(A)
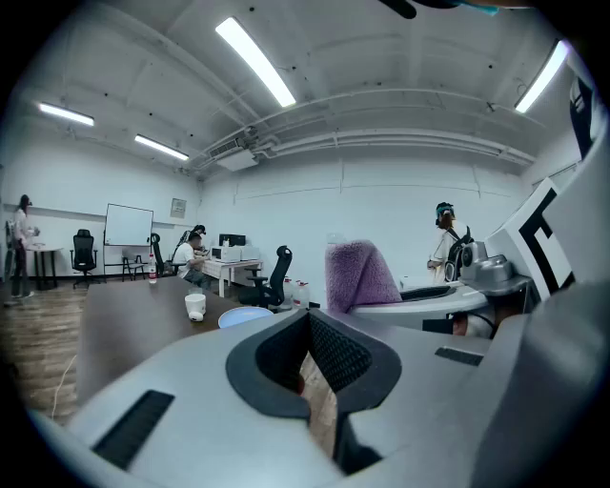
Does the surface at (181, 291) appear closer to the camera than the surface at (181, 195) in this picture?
Yes
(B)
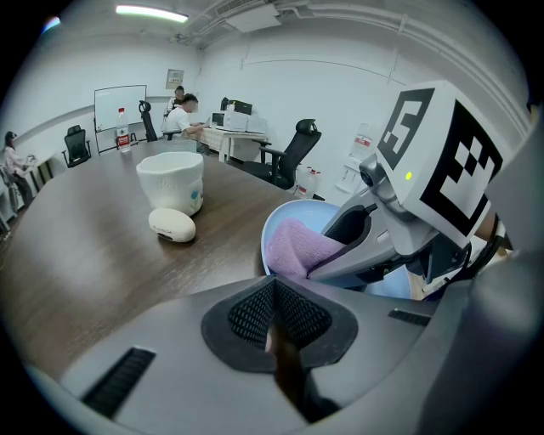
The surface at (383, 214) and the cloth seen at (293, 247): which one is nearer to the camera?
The surface at (383, 214)
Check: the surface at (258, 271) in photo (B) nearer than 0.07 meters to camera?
No
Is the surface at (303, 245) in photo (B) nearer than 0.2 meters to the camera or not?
Yes
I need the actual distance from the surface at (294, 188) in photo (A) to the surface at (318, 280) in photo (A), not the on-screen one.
1.95 meters
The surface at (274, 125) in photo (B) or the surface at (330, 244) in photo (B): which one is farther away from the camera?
The surface at (274, 125) in photo (B)
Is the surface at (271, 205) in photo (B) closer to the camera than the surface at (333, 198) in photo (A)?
Yes
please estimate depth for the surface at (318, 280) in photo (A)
2.51 meters
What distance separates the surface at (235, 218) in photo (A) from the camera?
3.50 meters
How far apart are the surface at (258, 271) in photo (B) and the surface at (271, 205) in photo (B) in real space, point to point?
0.16 meters
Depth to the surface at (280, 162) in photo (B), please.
1.56 meters
